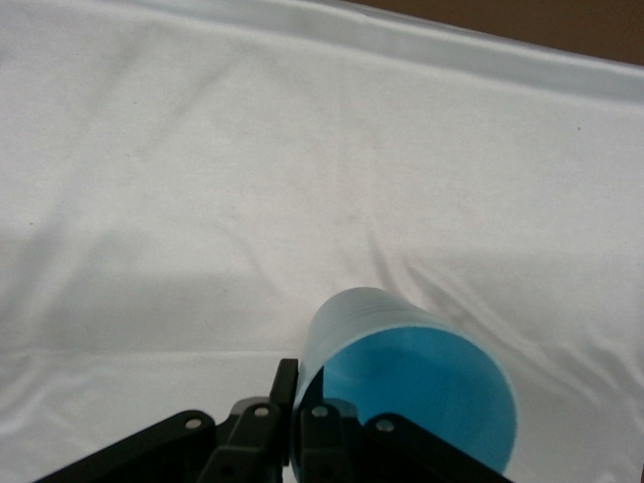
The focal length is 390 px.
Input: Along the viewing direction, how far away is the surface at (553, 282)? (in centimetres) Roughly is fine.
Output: About 45cm
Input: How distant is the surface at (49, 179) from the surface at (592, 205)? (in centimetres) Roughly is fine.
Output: About 56cm
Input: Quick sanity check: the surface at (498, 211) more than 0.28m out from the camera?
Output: Yes
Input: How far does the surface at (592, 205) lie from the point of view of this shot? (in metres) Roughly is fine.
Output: About 0.45m
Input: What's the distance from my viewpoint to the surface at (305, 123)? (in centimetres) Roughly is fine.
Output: About 38cm
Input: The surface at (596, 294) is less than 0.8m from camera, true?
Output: Yes
